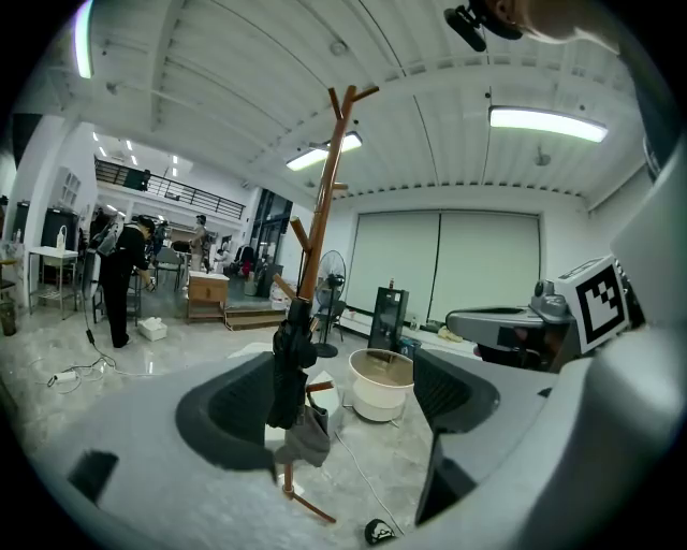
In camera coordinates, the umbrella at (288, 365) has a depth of 0.27m.
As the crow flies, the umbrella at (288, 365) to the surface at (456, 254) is 3.11m.
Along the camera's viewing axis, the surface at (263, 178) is 2.85m out.
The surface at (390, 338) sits 2.24m from the camera.
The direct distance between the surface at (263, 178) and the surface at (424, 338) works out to 4.28m.
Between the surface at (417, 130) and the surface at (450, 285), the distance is 2.40m.
